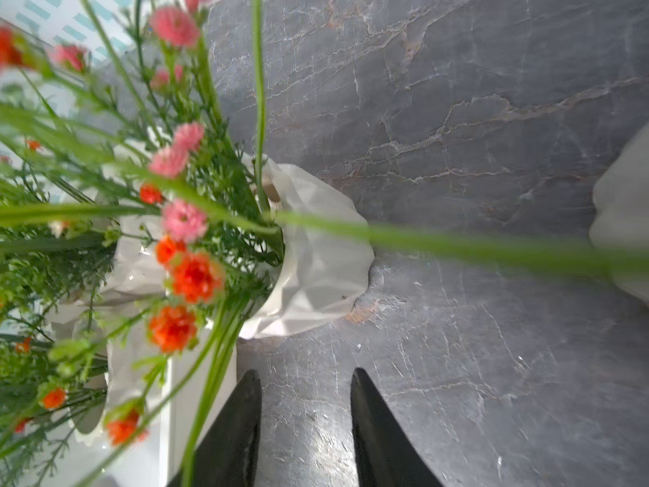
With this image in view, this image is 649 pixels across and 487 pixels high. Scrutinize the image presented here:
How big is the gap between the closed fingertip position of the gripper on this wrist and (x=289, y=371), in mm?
109

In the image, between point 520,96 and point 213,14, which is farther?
point 213,14

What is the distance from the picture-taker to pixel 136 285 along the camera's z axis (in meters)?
0.194

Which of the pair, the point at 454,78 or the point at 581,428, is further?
the point at 454,78

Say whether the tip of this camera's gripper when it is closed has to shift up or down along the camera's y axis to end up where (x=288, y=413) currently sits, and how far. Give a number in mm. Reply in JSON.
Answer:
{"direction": "down", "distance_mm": 63}

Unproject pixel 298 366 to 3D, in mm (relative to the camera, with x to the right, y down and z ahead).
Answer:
(-19, 81, 194)

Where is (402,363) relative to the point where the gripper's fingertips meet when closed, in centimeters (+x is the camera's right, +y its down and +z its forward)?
(5.0, 1.5, 6.4)

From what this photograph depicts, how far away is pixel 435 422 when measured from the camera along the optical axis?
0.489 feet

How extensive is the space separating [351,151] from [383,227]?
5.7cm

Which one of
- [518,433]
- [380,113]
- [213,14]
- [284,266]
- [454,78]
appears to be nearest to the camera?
[284,266]

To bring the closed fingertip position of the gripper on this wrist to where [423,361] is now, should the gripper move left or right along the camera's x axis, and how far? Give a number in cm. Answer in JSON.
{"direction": "right", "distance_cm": 5.9}

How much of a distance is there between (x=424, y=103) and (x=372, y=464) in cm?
17.1

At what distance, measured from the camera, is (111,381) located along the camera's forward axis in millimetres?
173

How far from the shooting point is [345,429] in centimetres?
17.2

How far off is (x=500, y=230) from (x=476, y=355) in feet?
0.196

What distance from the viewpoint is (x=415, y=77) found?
0.173 meters

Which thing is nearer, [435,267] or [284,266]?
[284,266]

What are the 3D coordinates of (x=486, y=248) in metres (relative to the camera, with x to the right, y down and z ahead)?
(0.083, 0.002, 0.145)

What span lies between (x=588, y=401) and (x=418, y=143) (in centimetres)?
13.7

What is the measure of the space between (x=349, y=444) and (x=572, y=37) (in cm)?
23.4

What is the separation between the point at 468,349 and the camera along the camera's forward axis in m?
0.145

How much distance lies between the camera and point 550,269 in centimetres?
13.2

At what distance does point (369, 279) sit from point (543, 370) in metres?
0.089

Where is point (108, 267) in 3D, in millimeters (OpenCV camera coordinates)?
(-149, 15, 179)

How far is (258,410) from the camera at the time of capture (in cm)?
9.4

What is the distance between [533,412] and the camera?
5.14 inches

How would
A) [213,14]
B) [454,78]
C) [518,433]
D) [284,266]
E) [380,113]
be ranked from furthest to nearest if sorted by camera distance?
[213,14], [380,113], [454,78], [518,433], [284,266]
